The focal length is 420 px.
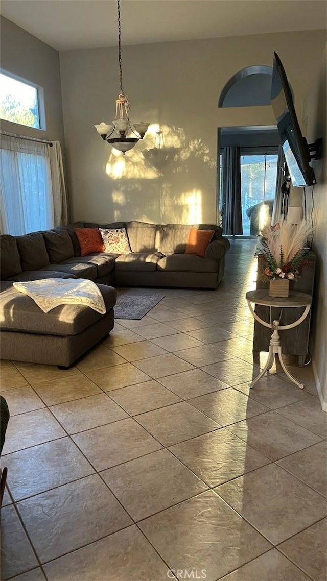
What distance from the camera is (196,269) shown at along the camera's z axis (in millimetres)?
5754

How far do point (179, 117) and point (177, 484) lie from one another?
18.3 ft

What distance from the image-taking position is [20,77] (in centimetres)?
564

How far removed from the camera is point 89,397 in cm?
284

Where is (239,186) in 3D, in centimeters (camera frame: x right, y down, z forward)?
(206, -281, 1141)

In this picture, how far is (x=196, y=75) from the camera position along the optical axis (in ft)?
20.3

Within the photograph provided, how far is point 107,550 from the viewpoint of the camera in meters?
1.64

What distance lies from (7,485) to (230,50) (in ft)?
20.1

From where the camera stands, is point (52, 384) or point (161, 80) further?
point (161, 80)

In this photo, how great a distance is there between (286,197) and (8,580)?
21.6 feet

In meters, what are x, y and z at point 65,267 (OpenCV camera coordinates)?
(-1.22, -0.29, 5.25)

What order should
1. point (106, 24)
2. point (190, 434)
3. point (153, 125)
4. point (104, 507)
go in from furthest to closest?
point (153, 125)
point (106, 24)
point (190, 434)
point (104, 507)

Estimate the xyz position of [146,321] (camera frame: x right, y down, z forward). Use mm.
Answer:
(-179, 329, 4445)

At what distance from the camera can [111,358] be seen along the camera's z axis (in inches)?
137

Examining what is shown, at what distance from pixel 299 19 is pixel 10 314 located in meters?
5.05

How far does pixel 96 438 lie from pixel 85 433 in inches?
3.6

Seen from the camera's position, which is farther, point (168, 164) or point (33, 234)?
point (168, 164)

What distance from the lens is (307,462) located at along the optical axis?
7.07 ft

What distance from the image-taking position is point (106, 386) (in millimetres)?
2996

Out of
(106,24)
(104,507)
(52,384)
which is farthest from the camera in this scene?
(106,24)

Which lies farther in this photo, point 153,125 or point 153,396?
point 153,125

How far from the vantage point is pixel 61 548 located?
1.66 metres

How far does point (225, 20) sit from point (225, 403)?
490 cm
